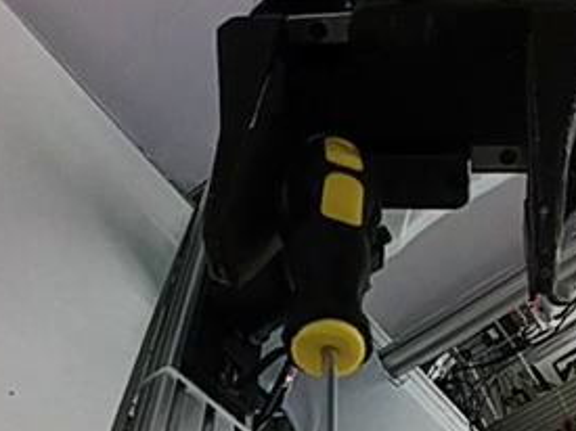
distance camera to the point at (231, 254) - 16.2 cm
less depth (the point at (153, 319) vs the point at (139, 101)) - the point at (153, 319)
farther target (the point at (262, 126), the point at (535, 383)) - the point at (535, 383)
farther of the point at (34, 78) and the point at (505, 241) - the point at (505, 241)
